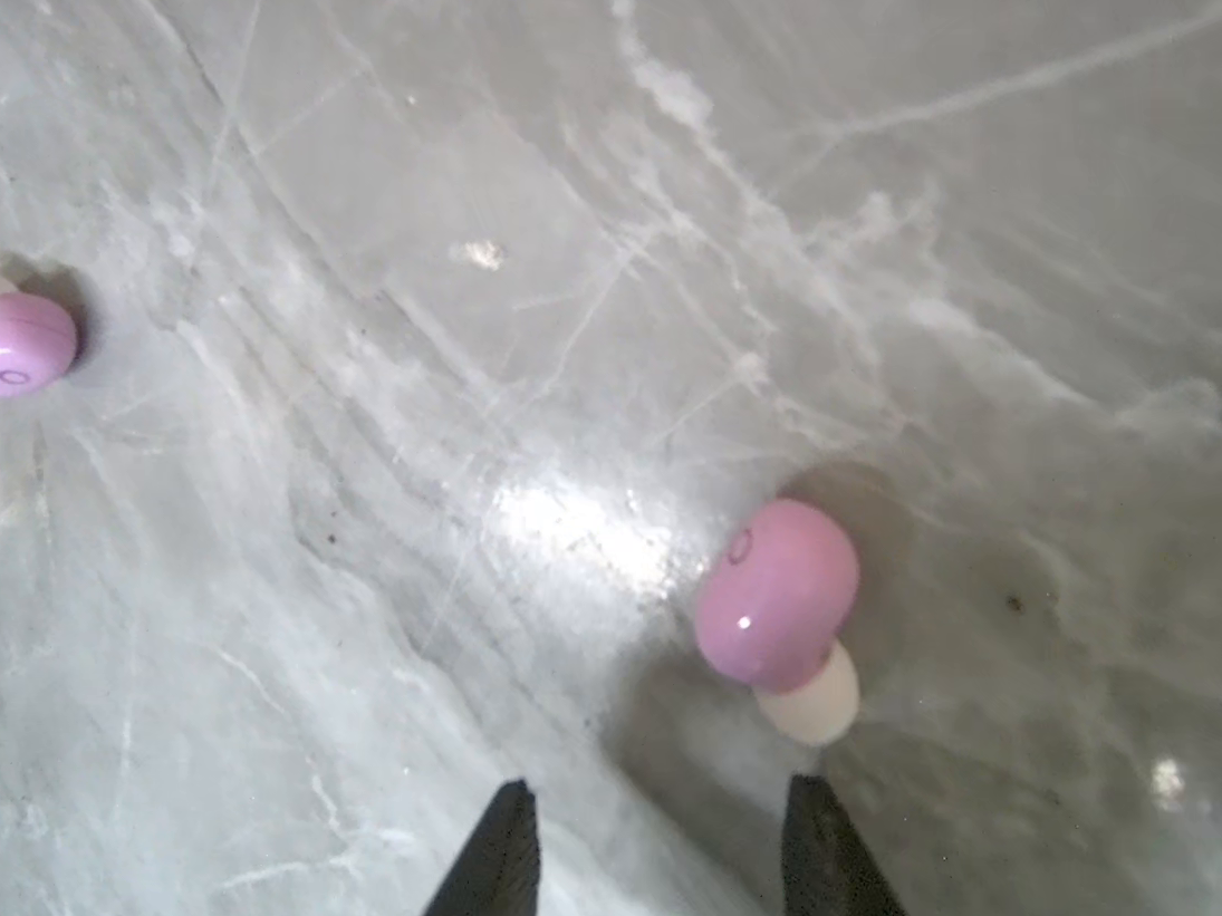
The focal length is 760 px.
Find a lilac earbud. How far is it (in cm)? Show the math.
Location: (780, 588)
Endpoints: (695, 621), (844, 622)
Span in pixels = √((844 - 695)² + (622 - 621)²) = 149 px
Physical span ≈ 1.7 cm
Distance = focal length · physical span / span in pixels = 760 · 1.7 / 149 = 8.7 cm
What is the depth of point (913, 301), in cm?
8.7
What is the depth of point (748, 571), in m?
0.085
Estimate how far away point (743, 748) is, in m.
0.102
